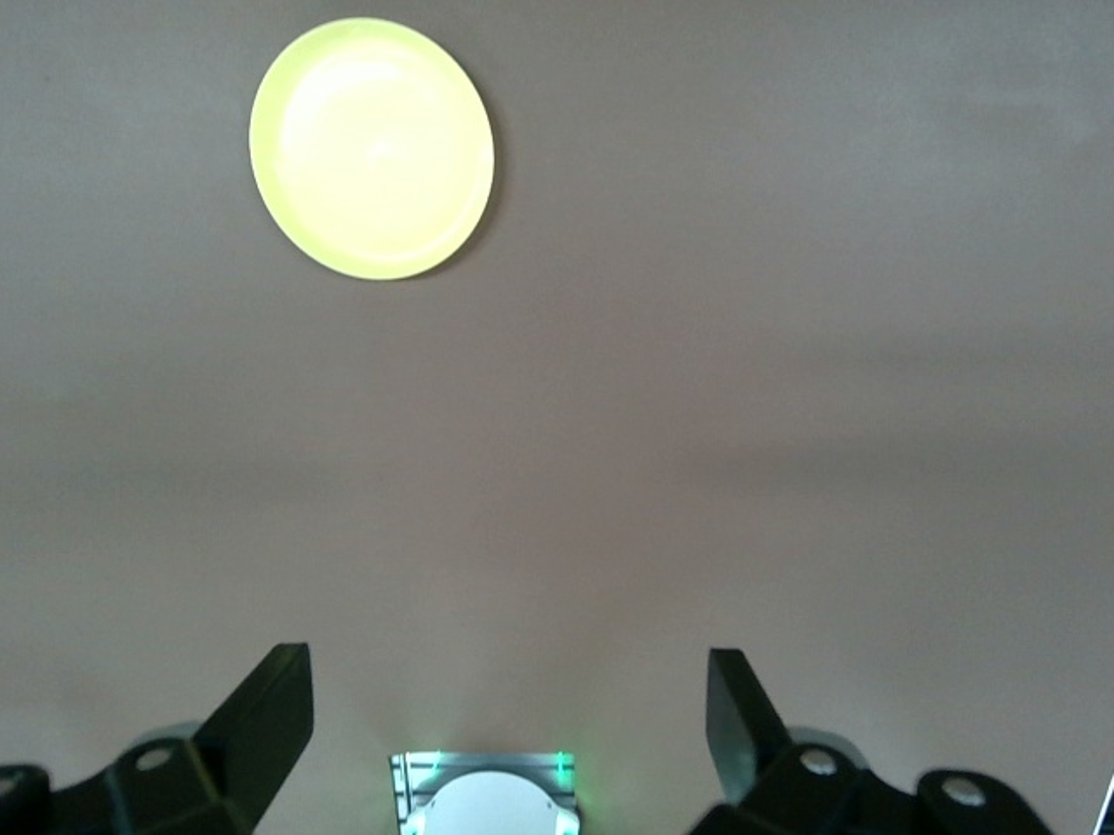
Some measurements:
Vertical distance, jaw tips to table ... 42.6 cm
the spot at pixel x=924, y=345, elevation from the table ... 0.0 cm
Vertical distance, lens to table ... 56.3 cm
